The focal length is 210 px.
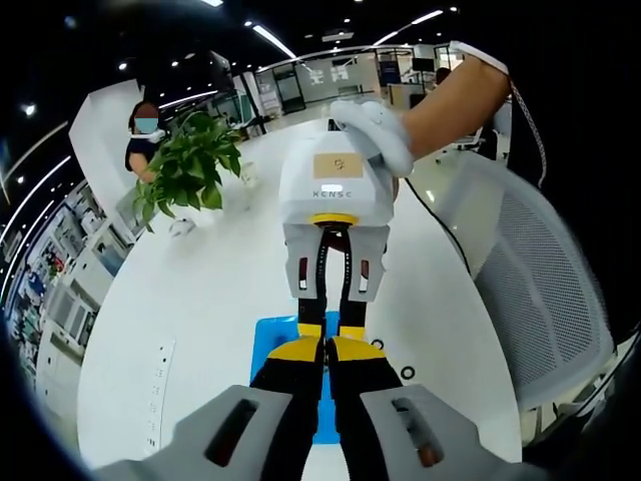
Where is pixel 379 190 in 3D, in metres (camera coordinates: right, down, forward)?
(0.027, -0.026, 0.104)

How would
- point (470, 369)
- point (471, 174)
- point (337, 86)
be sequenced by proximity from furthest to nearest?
point (337, 86) > point (471, 174) > point (470, 369)

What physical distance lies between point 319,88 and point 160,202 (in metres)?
6.33

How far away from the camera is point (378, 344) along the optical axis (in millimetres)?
262

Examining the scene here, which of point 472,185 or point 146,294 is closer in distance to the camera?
point 472,185

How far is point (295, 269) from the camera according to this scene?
17.1 centimetres

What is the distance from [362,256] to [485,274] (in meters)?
0.31

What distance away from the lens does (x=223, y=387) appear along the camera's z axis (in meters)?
0.24

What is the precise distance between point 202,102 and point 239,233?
695.4 centimetres

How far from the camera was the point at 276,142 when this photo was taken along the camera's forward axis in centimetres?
117.5

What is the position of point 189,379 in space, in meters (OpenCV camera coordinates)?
(-0.238, 0.242, 0.255)

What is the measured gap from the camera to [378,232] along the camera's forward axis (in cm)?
16.1

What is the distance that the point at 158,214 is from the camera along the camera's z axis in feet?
2.90

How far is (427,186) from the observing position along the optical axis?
5.886 feet

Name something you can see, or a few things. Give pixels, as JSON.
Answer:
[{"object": "blue rectangular container", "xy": [267, 346]}]

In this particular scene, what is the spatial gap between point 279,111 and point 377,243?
6931 mm

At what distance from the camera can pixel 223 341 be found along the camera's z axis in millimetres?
309

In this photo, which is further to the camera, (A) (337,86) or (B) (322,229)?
(A) (337,86)
